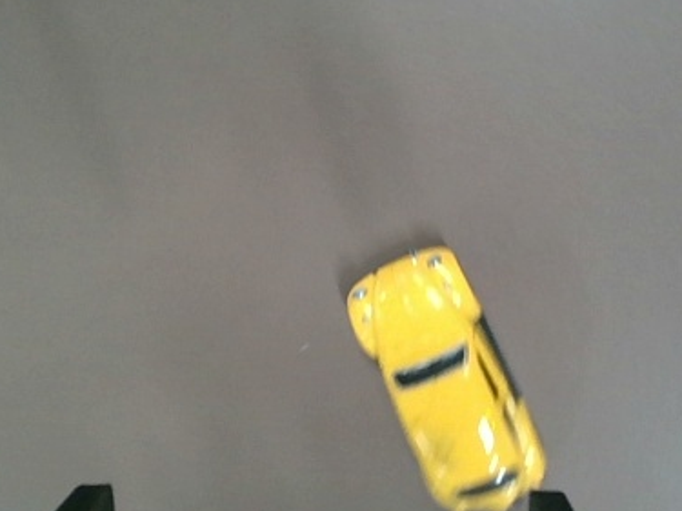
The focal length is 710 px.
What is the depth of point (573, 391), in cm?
27.6
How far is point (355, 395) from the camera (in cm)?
28.6
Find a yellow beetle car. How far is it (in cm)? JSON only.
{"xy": [415, 313], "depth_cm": 25.6}
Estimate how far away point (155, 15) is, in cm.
27.2
